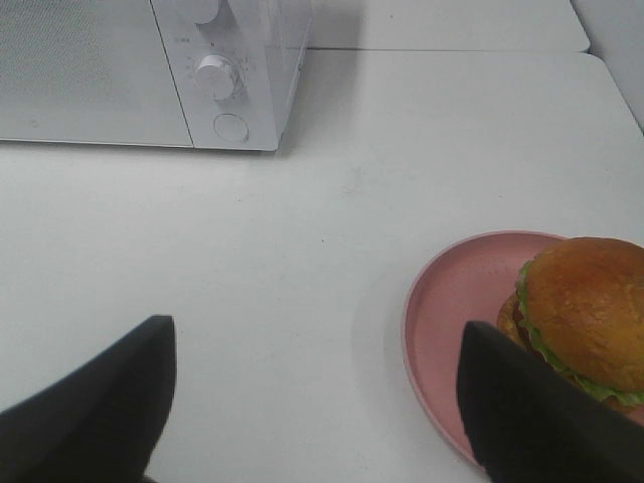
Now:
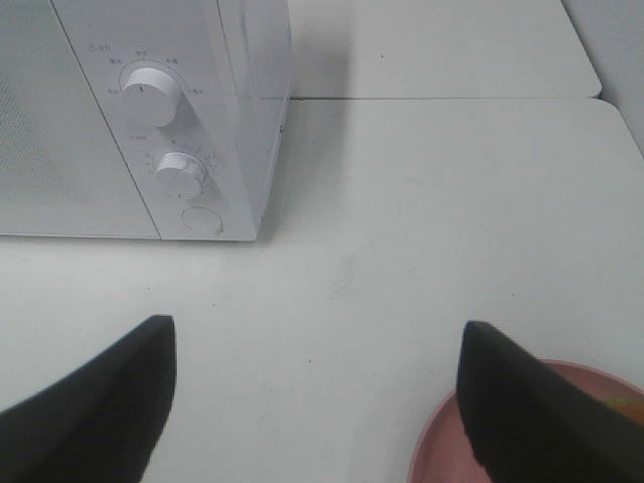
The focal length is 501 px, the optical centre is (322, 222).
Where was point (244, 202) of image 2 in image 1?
[268, 109]
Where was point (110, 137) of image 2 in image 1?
[159, 39]
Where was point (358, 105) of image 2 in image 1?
[369, 54]
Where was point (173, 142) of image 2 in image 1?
[212, 45]
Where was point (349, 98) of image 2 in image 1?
[361, 49]
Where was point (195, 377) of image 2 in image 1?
[223, 250]
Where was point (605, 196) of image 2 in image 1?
[587, 126]
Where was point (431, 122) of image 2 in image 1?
[434, 68]
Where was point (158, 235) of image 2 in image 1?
[192, 144]
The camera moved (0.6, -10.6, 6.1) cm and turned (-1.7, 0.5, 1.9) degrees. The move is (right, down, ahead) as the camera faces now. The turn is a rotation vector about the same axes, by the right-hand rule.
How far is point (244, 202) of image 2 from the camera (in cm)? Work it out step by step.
Match in image 1: (268, 109)
Lens distortion: small
Without the rotation = (268, 109) rotated by (1.7, -0.5, -1.9) degrees = (259, 95)
Shift in y = 95 - 202 = -107 px
Pixels from centre = 95 - 222 = -127 px
Depth = (focal length * move down - pixels from centre * move ahead) / shift = (501 * (-10.6) - (-127) * 6.1) / (-107) = (-5310.6 - (-774.7)) / (-107) = -4535.9 / (-107) = 42.4 cm
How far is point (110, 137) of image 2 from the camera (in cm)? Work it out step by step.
Match in image 1: (159, 39)
Lens distortion: small
Without the rotation = (159, 39) rotated by (1.7, -0.5, -1.9) degrees = (146, 27)
Shift in y = 27 - 137 = -110 px
Pixels from centre = 27 - 222 = -195 px
Depth = (focal length * move down - pixels from centre * move ahead) / shift = (501 * (-10.6) - (-195) * 6.1) / (-110) = (-5310.6 - (-1189.5)) / (-110) = -4121.1 / (-110) = 37.5 cm
